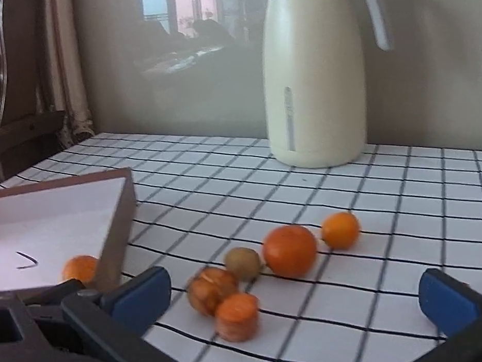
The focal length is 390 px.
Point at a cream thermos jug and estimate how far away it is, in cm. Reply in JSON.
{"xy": [313, 62], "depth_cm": 43.9}
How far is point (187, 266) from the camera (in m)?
0.315
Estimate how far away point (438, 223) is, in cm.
34.8
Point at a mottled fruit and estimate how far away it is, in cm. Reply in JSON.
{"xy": [213, 289], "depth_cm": 24.3}
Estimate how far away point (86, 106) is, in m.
0.759
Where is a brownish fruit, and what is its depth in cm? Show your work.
Position in the image: (244, 264)
Endpoints: (229, 250), (258, 276)
Apparent span = sqrt((258 - 229)**2 + (276 - 250)**2) = 39 px
Physical span ~ 3.0 cm
Distance from the camera = focal length * physical span / apparent span = 390 * 3.0 / 39 = 30.0 cm
